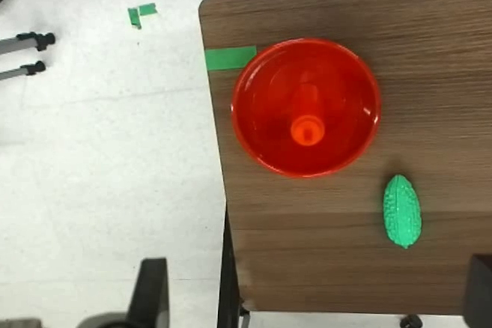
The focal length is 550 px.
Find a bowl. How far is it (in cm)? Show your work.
Pixel: (260, 131)
Endpoints: (231, 107), (380, 107)
Apparent size = 380 − 231 = 149 px
Physical size ≈ 15.9 cm
Distance from the camera = focal length × physical size ÷ apparent size = 550 × 15.9 ÷ 149 = 58.7 cm
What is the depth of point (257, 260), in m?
0.790
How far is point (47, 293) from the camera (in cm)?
195.6
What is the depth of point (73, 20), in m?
1.395
